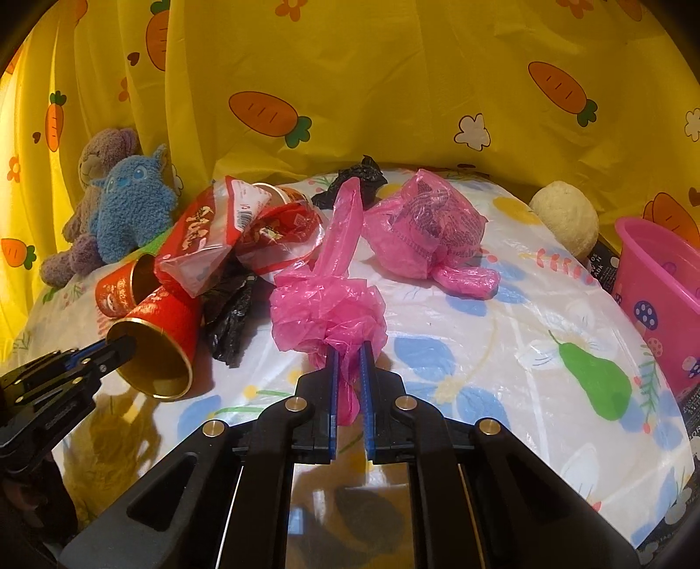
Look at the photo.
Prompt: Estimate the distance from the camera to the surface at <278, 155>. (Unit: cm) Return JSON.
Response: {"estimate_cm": 46.6}

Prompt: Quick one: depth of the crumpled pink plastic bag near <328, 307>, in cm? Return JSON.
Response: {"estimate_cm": 11.8}

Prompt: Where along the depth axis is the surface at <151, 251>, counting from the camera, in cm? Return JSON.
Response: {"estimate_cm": 30.6}

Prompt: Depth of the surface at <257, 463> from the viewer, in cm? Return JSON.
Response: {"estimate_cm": 5.1}

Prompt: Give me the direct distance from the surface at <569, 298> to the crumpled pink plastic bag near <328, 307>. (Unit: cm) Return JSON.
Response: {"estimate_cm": 23.7}

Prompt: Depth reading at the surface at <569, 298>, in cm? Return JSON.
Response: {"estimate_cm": 19.8}

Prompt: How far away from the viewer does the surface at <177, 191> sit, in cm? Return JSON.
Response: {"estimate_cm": 43.2}

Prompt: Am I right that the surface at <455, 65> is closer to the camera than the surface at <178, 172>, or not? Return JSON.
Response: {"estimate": true}

